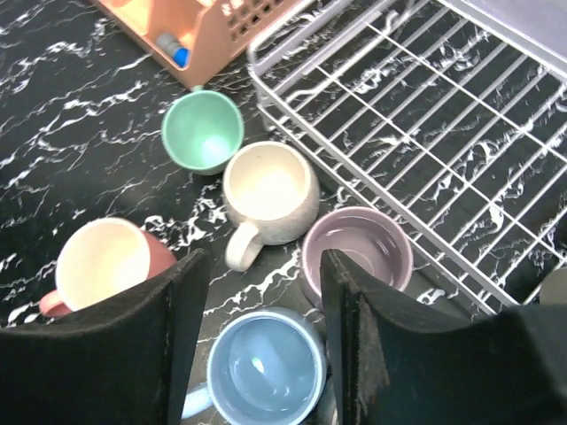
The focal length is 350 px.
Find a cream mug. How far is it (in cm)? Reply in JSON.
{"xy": [270, 185], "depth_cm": 35.2}
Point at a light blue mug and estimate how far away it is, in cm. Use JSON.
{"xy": [267, 367], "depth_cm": 30.7}
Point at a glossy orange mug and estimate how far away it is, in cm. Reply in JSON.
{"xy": [109, 256], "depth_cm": 32.1}
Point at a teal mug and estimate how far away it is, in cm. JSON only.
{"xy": [204, 123], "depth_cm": 41.0}
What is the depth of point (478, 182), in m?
0.385
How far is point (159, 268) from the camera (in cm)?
30.4
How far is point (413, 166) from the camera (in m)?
0.397
